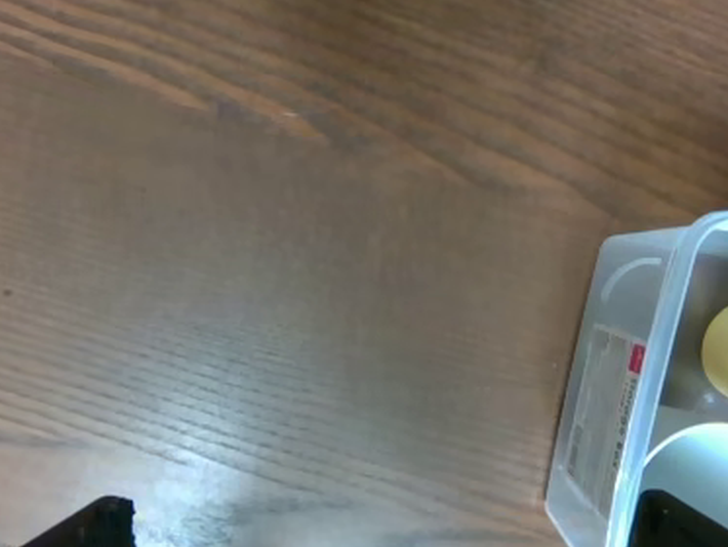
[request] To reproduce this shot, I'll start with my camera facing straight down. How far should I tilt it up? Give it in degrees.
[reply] approx. 7°
